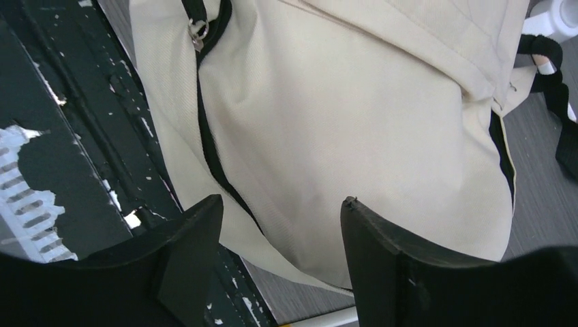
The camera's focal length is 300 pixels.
Operator: Robot self-check: advance 20 inches in gripper direction; still short of the black strap at 540,45?
[A] No [B] Yes
Robot: A
Operator: What left-right shift would put the TCP in line with the black strap at 540,45?
[A] right by 10.7 inches [B] left by 10.7 inches
Robot: A
